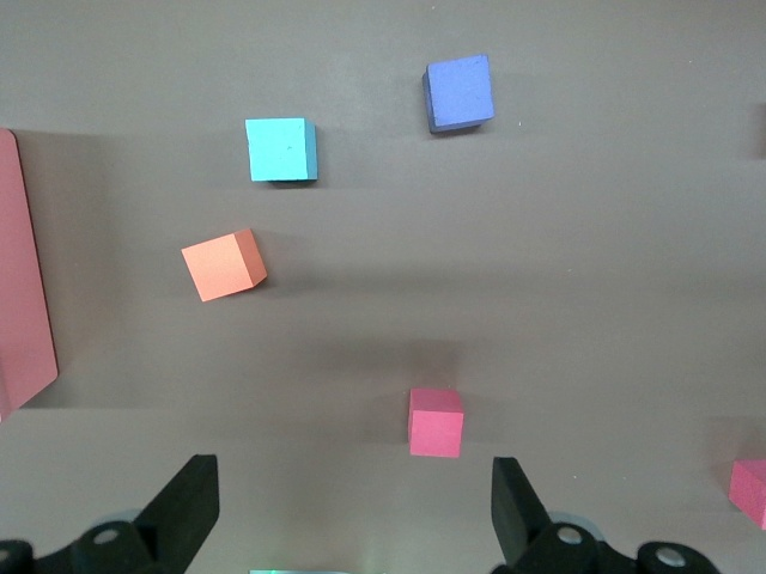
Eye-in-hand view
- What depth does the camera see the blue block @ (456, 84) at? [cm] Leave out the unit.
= 44.3
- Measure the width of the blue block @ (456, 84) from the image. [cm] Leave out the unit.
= 6.3
